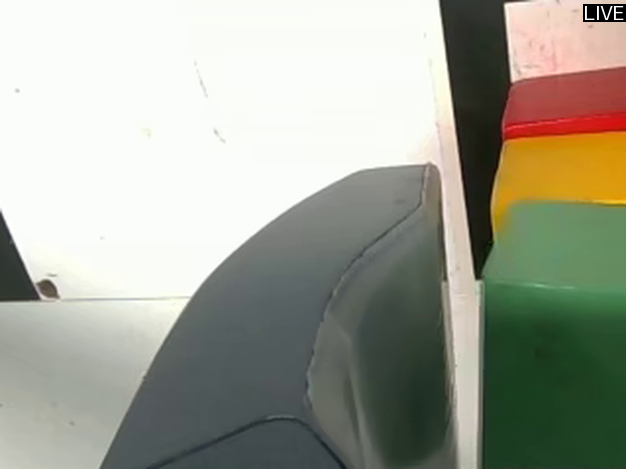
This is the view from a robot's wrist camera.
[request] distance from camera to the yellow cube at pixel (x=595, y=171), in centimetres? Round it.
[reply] 16 centimetres
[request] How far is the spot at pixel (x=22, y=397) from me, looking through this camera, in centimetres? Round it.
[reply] 34 centimetres
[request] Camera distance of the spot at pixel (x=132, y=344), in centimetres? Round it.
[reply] 31 centimetres
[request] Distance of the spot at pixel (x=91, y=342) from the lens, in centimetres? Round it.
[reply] 32 centimetres
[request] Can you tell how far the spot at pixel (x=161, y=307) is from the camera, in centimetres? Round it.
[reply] 30 centimetres
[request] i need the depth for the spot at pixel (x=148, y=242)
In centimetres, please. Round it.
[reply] 28 centimetres
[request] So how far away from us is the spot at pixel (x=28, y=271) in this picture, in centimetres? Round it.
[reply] 31 centimetres
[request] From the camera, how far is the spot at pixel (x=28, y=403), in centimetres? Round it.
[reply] 34 centimetres
